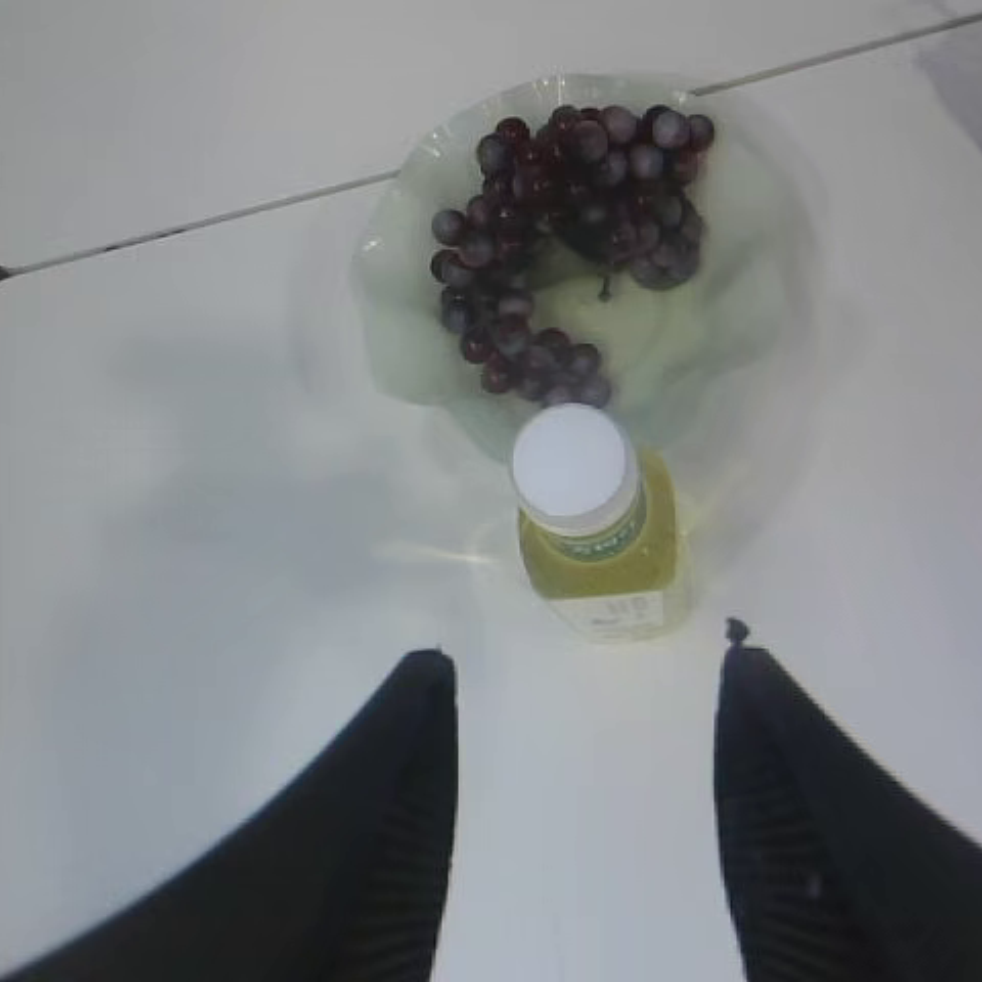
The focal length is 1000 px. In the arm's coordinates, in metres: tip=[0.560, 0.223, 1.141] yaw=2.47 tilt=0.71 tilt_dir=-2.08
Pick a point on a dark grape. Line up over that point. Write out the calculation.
Dark grape: pixel (620, 123)
Where the gripper would land: (680, 783)
Gap right in the image ≈ -0.016 m
Gap up in the image ≈ 0.299 m
Image right, in the arm's axes = (cos(yaw), sin(yaw)) = (cos(2.47), sin(2.47)) = (-0.783, 0.622)
Image up, in the arm's axes = (-sin(yaw), cos(yaw)) = (-0.622, -0.783)
Move = gap right × image right + gap up × image up = -0.016 × (-0.783, 0.622) + 0.299 × (-0.622, -0.783) = (-0.173, -0.244) m
Goal = tip + move = (0.560, 0.223) + (-0.173, -0.244) = (0.387, -0.021) m
Distance to move = √((-0.173)² + (-0.244)²) = 0.299 m
Lined up to begin with (within 0.02 m)? 0.299 ≥ 0.02, so no
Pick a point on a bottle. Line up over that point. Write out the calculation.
Bottle: pixel (598, 522)
Where the gripper would land: (680, 783)
Gap right in the image ≈ -0.018 m
Gap up in the image ≈ 0.076 m
Image right, in the arm's axes = (cos(yaw), sin(yaw)) = (cos(2.47), sin(2.47)) = (-0.783, 0.622)
Image up, in the arm's axes = (-sin(yaw), cos(yaw)) = (-0.622, -0.783)
Move = gap right × image right + gap up × image up = -0.018 × (-0.783, 0.622) + 0.076 × (-0.622, -0.783) = (-0.033, -0.071) m
Goal = tip + move = (0.560, 0.223) + (-0.033, -0.071) = (0.527, 0.152) m
Distance to move = √((-0.033)² + (-0.071)²) = 0.078 m
Lined up to begin with (within 0.02 m)? 0.078 ≥ 0.02, so no
